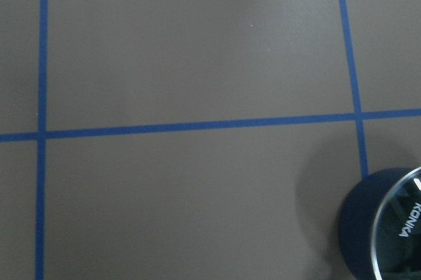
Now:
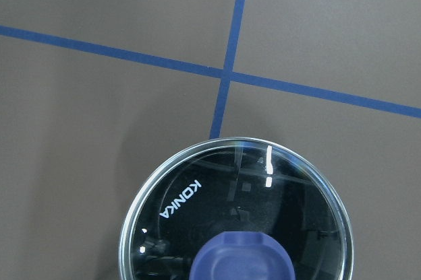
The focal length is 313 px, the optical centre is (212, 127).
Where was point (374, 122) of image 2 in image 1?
out of view
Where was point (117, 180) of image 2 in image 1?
[301, 223]
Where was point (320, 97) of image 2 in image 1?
out of view
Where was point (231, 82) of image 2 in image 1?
[364, 120]
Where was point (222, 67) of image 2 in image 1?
[353, 111]
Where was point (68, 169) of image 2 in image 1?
[260, 227]
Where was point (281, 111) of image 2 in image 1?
[406, 133]
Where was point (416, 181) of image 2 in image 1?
out of view
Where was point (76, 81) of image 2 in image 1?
[245, 152]
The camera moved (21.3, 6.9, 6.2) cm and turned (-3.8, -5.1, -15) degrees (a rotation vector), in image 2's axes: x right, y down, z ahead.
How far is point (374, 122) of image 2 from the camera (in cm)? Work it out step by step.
In image 1: out of view, so can't triangulate
Depth by eye ≈ 32.7 cm
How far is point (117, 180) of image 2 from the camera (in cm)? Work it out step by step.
In image 1: (301, 223)
Lens distortion: small
Corrected for the turn = (301, 223) rotated by (3.8, 5.1, 15) degrees = (304, 226)
Shift in x = 304 − 117 = 187 px
Pixels from centre = 304 − 212 = 92 px
Depth = (focal length × move right − pixels from centre × move ahead) / shift = (313 × 21.3 − 92 × 6.2) / 187 = (6666.9 − 570.4) / 187 = 6096.5 / 187 = 32.6 cm
